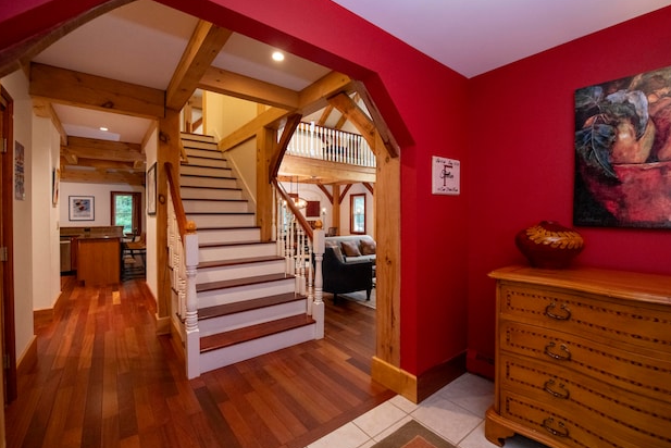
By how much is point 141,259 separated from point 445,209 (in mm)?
8382

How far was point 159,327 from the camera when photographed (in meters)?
3.19

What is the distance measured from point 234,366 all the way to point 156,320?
1520 mm

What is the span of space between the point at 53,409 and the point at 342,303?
118 inches

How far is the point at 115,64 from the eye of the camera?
2.57 meters

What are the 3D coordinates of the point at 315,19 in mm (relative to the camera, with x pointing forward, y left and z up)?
(1422, 92, 961)

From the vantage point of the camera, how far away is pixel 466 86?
7.79ft

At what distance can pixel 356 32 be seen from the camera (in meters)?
1.60

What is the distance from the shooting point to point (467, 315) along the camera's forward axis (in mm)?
2411

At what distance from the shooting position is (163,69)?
8.72 feet

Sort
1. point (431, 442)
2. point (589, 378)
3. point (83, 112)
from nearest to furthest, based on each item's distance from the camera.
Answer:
point (589, 378)
point (431, 442)
point (83, 112)

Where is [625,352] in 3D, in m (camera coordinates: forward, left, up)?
(1.25, -1.21, -0.54)

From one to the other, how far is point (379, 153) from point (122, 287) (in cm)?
534

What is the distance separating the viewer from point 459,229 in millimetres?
2323

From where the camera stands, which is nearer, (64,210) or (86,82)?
(86,82)

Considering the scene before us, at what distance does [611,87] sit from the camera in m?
1.71

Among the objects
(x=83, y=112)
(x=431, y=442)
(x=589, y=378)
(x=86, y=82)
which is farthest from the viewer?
(x=83, y=112)

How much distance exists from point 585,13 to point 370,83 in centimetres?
117

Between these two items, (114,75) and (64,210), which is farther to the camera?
(64,210)

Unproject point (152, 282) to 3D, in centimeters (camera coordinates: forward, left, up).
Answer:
(430, 258, -82)

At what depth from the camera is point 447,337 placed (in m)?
2.25

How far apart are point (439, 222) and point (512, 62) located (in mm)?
1232

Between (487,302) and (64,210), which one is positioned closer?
(487,302)
